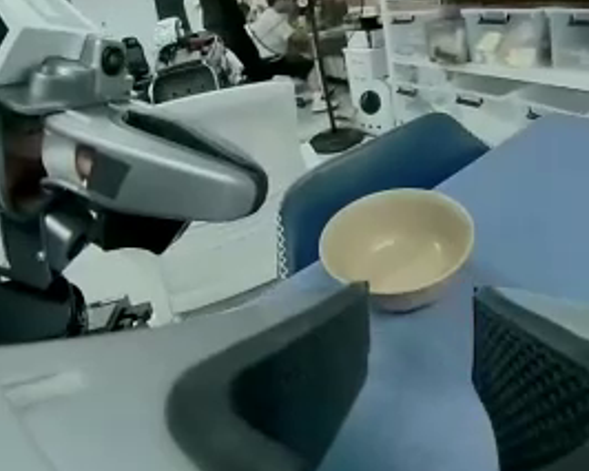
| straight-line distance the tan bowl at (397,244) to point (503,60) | 1.5 meters |
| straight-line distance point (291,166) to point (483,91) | 1.2 meters |
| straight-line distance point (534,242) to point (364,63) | 2.5 meters |
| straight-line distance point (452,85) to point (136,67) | 4.6 meters |
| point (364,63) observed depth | 2.3 meters |
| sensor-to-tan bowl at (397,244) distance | 0.3 meters |
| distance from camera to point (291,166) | 0.8 meters |
